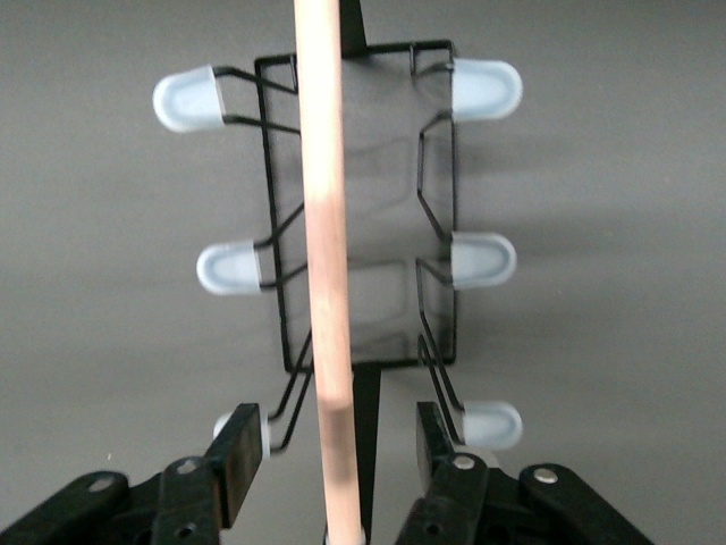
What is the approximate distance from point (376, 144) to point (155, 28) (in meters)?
0.17

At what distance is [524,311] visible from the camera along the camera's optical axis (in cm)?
33.3

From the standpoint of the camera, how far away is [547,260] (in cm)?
32.3

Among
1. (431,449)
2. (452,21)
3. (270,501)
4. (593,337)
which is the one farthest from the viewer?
(270,501)

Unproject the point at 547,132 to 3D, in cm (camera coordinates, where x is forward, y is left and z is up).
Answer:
(30.2, -12.5, 10.0)

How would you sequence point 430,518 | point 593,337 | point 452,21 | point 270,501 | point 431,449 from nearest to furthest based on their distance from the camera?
point 430,518, point 431,449, point 452,21, point 593,337, point 270,501

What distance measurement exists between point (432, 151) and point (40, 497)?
450mm

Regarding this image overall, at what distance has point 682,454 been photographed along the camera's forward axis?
1.167 feet

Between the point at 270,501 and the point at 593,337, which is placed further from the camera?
the point at 270,501

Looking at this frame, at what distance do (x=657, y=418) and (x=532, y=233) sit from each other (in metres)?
0.19

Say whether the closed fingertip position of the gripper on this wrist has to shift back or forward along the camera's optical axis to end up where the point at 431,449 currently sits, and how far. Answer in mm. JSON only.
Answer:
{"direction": "back", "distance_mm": 38}

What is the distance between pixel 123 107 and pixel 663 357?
442mm

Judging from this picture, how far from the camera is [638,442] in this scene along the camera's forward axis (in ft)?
1.16

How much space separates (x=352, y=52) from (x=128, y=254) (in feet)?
0.73

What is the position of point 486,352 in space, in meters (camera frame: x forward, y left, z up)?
(0.342, -0.093, -0.058)

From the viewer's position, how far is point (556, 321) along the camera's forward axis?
33.4cm

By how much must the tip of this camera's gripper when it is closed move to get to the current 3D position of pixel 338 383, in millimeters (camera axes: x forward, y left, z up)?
(-15, -1, 26)

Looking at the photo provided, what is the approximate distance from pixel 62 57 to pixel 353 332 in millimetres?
283

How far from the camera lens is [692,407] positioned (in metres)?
0.35

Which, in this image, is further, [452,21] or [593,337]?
[593,337]

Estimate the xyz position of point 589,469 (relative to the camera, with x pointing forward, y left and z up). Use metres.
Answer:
(0.362, -0.185, -0.160)

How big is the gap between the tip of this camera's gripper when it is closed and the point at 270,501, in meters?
0.27

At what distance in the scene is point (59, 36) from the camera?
301 mm

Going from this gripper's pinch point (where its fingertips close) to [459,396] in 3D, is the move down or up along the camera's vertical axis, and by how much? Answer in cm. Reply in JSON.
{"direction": "down", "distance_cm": 3.3}

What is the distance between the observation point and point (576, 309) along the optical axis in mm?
331

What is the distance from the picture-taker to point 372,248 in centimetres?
32.6

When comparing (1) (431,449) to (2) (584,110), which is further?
(2) (584,110)
